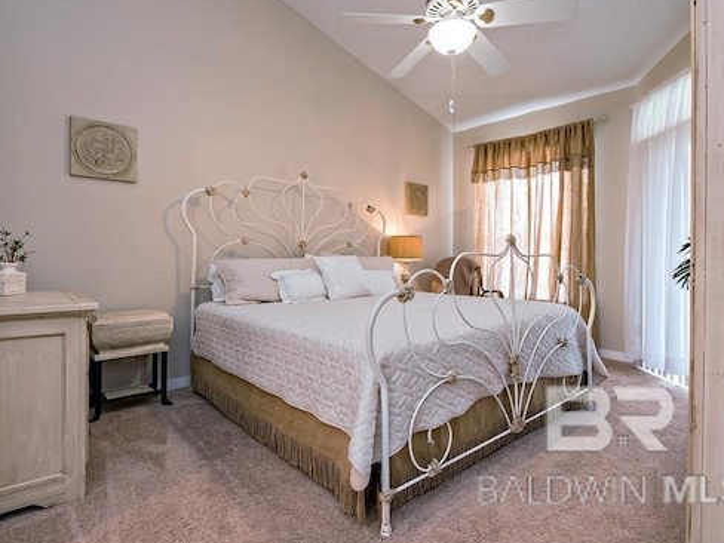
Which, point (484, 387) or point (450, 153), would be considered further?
point (450, 153)

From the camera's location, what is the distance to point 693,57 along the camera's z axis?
2.93 feet

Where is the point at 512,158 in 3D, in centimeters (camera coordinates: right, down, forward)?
(171, -129, 461)

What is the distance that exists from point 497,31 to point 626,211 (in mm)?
1998

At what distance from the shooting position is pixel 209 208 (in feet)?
10.8

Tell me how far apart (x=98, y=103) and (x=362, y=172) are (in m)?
2.38

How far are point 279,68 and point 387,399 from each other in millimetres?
3255

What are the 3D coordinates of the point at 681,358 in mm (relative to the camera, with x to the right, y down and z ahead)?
(2491, 674, 3164)

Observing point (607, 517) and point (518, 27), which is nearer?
point (607, 517)

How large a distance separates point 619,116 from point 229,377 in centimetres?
415

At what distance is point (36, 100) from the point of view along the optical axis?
255 centimetres

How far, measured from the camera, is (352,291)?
3227 mm

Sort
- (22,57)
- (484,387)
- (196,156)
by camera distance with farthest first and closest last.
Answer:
(196,156)
(22,57)
(484,387)

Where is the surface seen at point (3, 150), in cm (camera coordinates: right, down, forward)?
(-213, -72, 246)

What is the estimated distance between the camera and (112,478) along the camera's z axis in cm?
185

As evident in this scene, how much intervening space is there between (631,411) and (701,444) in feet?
6.75

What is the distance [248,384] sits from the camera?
2302mm

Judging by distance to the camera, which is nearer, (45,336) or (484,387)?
(45,336)

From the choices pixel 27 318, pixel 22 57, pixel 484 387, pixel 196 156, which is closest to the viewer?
pixel 27 318

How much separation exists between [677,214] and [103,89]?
170 inches

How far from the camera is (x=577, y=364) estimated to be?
247 centimetres

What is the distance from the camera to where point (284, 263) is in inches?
128

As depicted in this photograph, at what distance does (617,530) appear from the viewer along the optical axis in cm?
148
